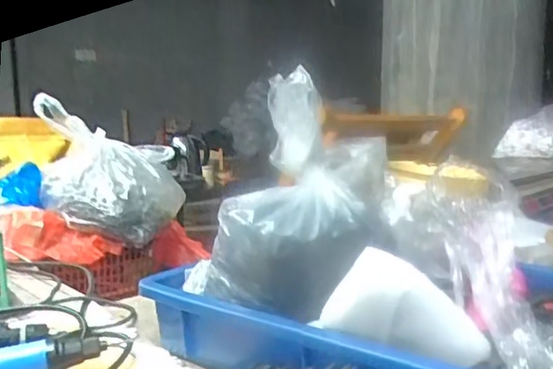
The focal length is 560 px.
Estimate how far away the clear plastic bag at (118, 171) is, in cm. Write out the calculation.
Endpoints: (35, 97), (175, 218)
Real size: about 32.3 cm
Size in pixels = sqrt((175 - 35)^2 + (218 - 97)^2) = 185 px
Depth = focal length * real size / size in pixels = 560 * 32.3 / 185 = 97.8 cm
